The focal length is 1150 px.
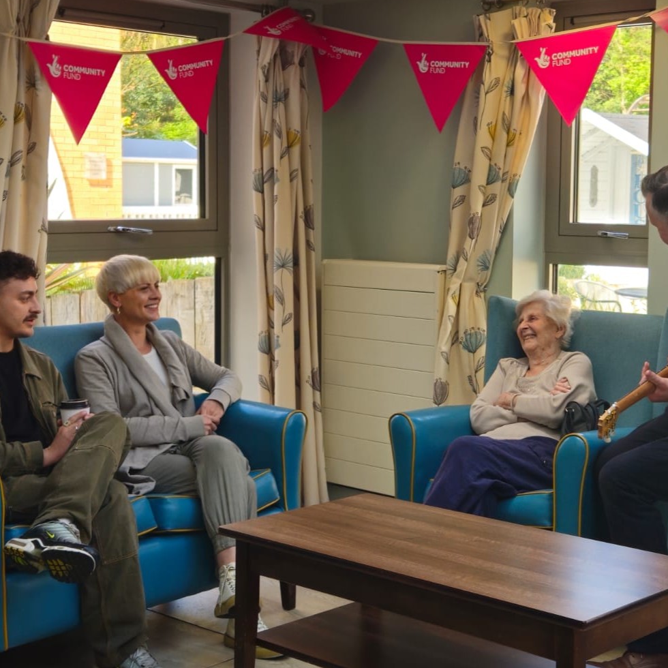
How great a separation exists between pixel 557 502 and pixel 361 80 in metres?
2.29

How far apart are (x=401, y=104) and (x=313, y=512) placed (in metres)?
2.44

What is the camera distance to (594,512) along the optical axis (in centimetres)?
329

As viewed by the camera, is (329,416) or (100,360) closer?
(100,360)

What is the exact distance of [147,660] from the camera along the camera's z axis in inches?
120

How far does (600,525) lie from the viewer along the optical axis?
3318 millimetres

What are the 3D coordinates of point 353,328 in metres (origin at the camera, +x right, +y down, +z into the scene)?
(0.08, -0.02, 4.83)

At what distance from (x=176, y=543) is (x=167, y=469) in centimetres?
24

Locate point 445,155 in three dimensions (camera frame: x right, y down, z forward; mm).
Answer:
(448, -720, 4614)

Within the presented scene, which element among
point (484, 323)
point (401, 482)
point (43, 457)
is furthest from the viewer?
point (484, 323)

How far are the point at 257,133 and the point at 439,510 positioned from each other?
2.23 meters

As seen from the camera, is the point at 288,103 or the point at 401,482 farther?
the point at 288,103

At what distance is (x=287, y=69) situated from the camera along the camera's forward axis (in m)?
4.63

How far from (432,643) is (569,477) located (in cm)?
91

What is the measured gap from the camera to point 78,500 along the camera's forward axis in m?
2.97

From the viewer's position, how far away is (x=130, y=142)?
452cm

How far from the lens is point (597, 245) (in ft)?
14.3

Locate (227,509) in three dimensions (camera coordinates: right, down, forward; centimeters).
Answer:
(-30, 50, 331)

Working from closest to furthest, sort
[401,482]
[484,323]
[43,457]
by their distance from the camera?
[43,457] → [401,482] → [484,323]

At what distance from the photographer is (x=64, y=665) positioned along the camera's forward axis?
3.19 m

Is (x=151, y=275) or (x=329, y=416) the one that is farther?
(x=329, y=416)

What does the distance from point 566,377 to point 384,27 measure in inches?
73.2

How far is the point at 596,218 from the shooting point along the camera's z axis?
4387 millimetres
